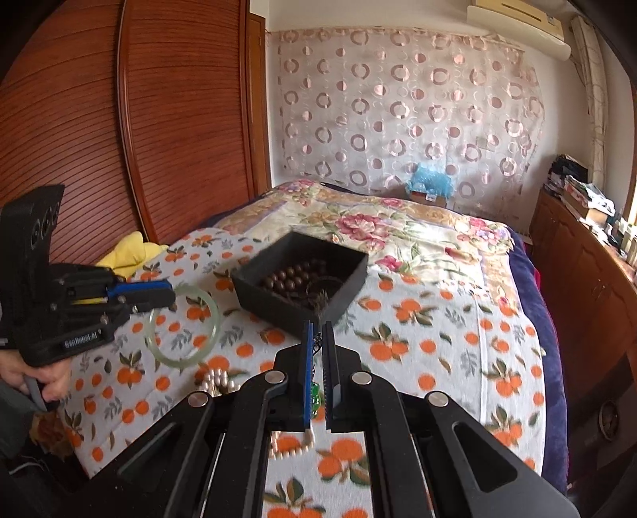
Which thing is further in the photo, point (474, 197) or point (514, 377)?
point (474, 197)

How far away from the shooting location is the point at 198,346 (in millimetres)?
265

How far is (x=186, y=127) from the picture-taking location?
0.826 m

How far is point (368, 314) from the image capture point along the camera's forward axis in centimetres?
30.5

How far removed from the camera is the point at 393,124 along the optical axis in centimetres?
163.4

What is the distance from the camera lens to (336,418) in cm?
6.8

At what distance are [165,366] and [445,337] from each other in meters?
0.344

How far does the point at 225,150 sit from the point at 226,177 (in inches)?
5.78

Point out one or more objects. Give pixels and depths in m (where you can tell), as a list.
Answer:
- wooden wardrobe [138,139]: 0.640 m
- green-stone necklace [315,392]
- bangle [182,324]
- box [299,279]: 0.335 m

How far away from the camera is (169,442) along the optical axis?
47 millimetres

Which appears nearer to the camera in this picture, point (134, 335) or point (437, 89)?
point (134, 335)

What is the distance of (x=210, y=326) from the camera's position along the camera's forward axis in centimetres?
29.2

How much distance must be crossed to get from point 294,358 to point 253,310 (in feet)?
0.732

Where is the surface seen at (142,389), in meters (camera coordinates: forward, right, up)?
(0.207, -0.205, -0.141)

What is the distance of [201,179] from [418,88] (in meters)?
1.659

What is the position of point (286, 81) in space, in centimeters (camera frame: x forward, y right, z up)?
(171.7, -27.2, 167.8)

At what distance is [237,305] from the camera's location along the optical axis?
1.061 ft

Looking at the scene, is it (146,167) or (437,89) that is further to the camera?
(437,89)
